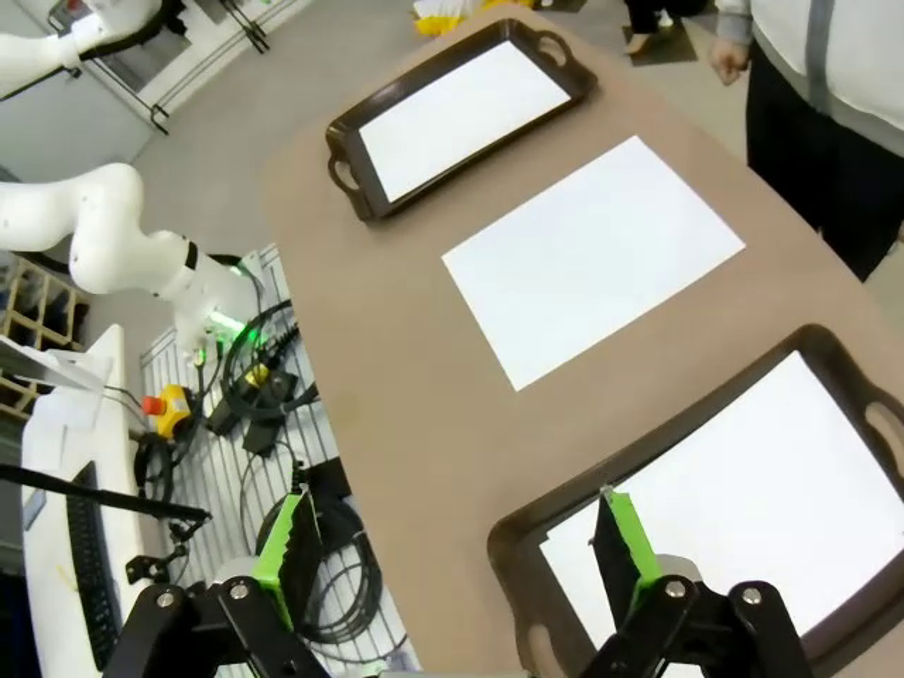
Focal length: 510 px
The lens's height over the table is forty-eight centimetres.
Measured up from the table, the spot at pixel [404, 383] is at zero centimetres.
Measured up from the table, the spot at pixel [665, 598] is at thirty-eight centimetres.
